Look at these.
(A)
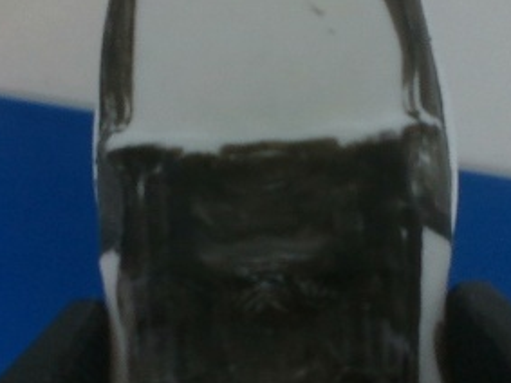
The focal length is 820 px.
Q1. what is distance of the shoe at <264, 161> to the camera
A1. 9.1 cm.

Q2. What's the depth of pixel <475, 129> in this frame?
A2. 17.9 cm.

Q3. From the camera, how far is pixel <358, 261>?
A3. 9.0 cm.

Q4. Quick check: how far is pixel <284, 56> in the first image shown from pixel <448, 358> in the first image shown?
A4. 5.2 cm.

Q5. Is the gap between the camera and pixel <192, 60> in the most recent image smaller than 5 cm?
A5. No.

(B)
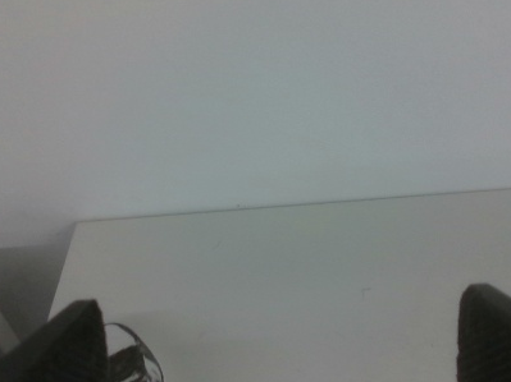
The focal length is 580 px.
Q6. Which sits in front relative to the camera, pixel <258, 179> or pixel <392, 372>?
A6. Pixel <392, 372>.

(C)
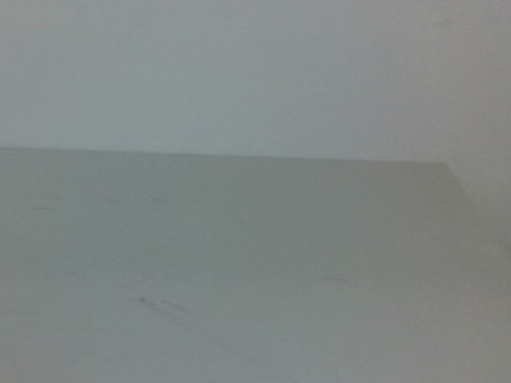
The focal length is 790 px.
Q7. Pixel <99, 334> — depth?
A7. 40.3 cm.

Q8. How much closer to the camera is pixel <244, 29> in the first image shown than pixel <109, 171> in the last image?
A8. 51.3 cm.

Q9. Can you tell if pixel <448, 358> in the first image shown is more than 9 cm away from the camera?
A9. Yes.

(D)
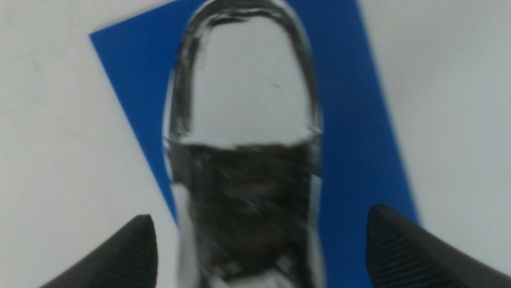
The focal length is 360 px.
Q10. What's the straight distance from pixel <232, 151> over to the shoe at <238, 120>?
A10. 0.9 cm.

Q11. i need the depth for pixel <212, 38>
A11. 9.7 cm.

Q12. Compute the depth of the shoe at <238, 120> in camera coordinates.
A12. 9.7 cm.

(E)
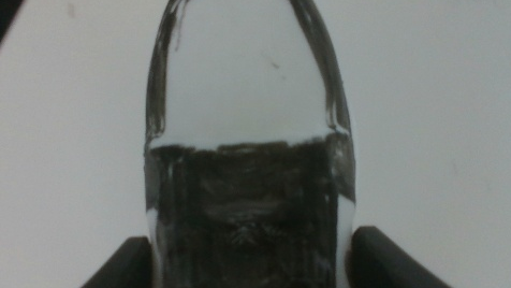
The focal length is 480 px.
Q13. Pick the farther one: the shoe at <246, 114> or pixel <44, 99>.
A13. Pixel <44, 99>.

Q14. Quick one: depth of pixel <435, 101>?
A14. 17.8 cm.

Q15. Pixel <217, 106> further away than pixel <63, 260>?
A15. No.

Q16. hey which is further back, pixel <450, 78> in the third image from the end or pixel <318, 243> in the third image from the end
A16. Pixel <450, 78> in the third image from the end.

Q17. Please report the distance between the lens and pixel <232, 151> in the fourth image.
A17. 9.6 cm.

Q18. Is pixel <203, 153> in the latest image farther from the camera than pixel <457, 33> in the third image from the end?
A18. No.

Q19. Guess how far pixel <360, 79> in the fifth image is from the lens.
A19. 17.9 cm.

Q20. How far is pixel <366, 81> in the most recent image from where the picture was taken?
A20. 17.9 cm.

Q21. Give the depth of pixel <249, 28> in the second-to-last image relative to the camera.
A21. 9.8 cm.

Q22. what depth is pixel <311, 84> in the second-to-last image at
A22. 13.1 cm.

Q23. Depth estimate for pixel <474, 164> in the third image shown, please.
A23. 67.5 cm.

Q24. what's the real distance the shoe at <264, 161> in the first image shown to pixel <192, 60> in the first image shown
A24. 1.5 cm.

